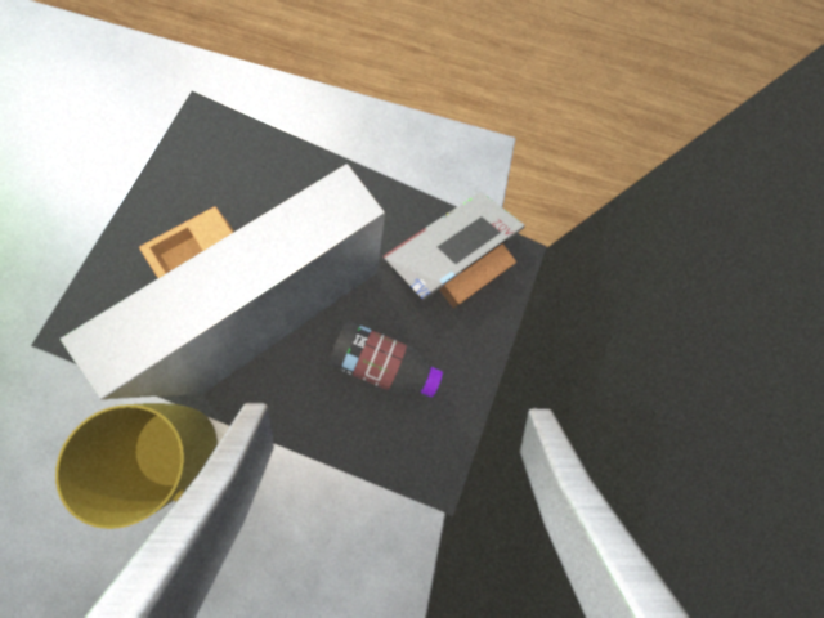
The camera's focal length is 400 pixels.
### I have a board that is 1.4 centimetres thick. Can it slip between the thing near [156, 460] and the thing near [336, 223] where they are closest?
No

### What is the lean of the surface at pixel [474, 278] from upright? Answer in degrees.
90°

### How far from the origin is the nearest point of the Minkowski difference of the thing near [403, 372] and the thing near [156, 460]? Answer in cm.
13.1 centimetres

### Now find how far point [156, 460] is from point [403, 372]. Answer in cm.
27.0 centimetres

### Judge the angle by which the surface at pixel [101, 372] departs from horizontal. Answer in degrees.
0°

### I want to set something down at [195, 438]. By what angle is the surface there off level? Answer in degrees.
88°

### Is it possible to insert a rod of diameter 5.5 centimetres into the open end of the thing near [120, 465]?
Yes

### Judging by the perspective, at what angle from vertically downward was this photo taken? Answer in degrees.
13°

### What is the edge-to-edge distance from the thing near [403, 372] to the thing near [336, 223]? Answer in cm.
3.1 centimetres

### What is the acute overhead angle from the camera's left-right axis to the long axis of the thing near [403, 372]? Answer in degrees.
22°

